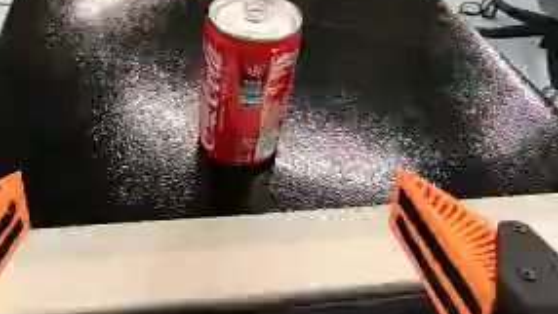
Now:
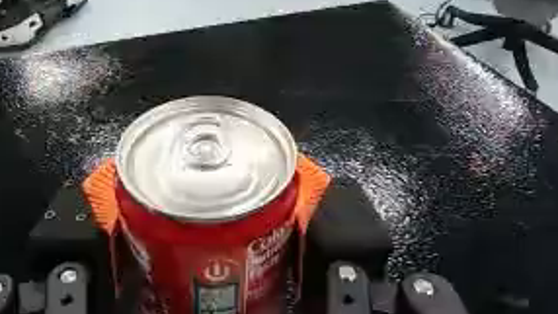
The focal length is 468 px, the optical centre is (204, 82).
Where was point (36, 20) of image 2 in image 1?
out of view
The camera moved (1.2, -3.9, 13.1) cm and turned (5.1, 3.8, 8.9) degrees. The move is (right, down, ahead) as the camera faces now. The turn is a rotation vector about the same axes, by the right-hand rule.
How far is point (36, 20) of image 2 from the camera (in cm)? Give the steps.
Match in image 1: out of view, so can't triangulate
Depth by eye ~ 205.8 cm
